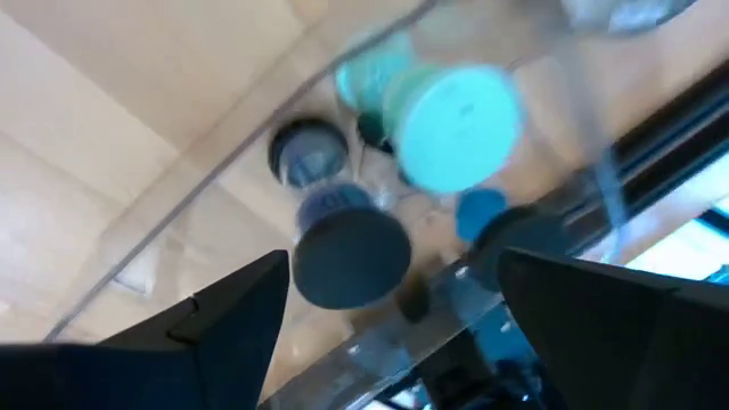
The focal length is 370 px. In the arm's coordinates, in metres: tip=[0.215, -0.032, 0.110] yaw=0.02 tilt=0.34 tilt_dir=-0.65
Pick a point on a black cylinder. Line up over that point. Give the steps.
Black cylinder: at (350, 256)
Going straight down, the gripper lands at: (369, 210)
Offset right in the picture ≈ -0.008 m
Offset up in the picture ≈ -0.017 m
Picture right, in the arm's axes = (cos(yaw), sin(yaw)) = (cos(0.02), sin(0.02)) = (1.000, 0.020)
Picture up, in the arm's axes = (-sin(yaw), cos(yaw)) = (-0.020, 1.000)
Move = offset right × picture right + offset up × picture up = -0.008 × (1.000, 0.020) + (-0.017) × (-0.020, 1.000) = (-0.008, -0.017) m
Target = tip + move = (0.215, -0.032) + (-0.008, -0.017) = (0.207, -0.049) m
Length of the move = √((-0.008)² + (-0.017)²) = 0.019 m
Lined up before moving (within 0.02 m)? 0.019 < 0.02, so yes
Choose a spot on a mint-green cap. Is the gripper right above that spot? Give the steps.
Mint-green cap: at (452, 125)
Going straight down, the gripper lands at: (369, 210)
Offset right in the picture ≈ 0.027 m
Offset up in the picture ≈ 0.030 m
Picture right, in the arm's axes = (cos(yaw), sin(yaw)) = (cos(0.02), sin(0.02)) = (1.000, 0.020)
Picture up, in the arm's axes = (-sin(yaw), cos(yaw)) = (-0.020, 1.000)
Move = offset right × picture right + offset up × picture up = 0.027 × (1.000, 0.020) + 0.030 × (-0.020, 1.000) = (0.026, 0.031) m
Target = tip + move = (0.215, -0.032) + (0.026, 0.031) = (0.241, -0.001) m
Length of the move = √(0.026² + 0.031²) = 0.040 m
Lined up (within 0.02 m)? 0.040 ≥ 0.02, so no
